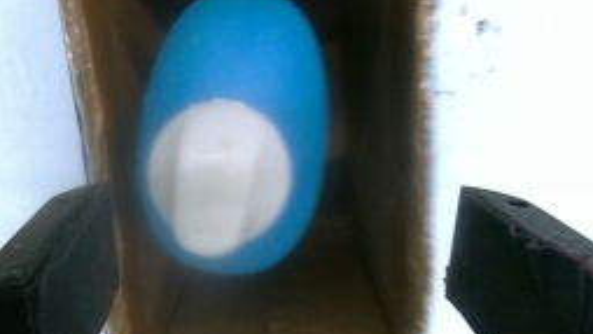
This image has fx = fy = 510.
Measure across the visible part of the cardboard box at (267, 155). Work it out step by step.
Real size: about 9.6 cm
Endpoints: (89, 155), (426, 155)
Size in pixels = 426 - 89 = 337 px
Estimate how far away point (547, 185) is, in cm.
29.7
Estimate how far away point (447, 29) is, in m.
0.284
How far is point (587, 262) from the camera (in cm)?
6.8
